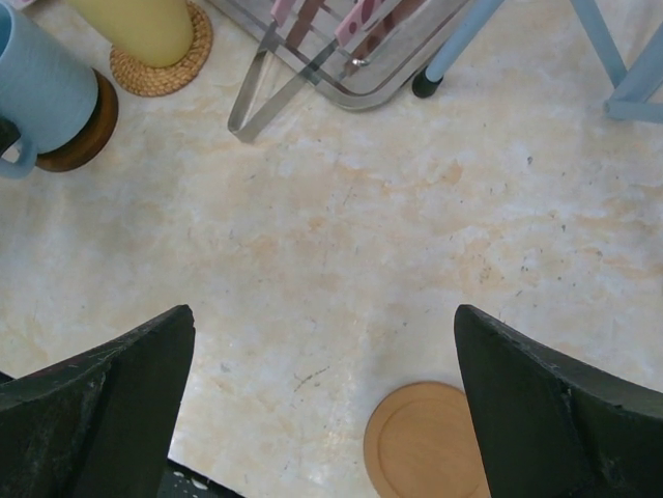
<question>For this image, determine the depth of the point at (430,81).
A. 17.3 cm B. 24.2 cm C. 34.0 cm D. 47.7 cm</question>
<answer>C</answer>
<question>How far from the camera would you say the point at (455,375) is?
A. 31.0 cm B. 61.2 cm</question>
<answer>A</answer>
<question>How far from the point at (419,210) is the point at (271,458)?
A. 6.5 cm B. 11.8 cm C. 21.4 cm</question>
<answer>C</answer>
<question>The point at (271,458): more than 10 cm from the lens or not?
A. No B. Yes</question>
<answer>B</answer>
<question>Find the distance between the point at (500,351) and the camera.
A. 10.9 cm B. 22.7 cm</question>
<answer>A</answer>
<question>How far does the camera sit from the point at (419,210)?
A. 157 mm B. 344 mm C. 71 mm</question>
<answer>B</answer>
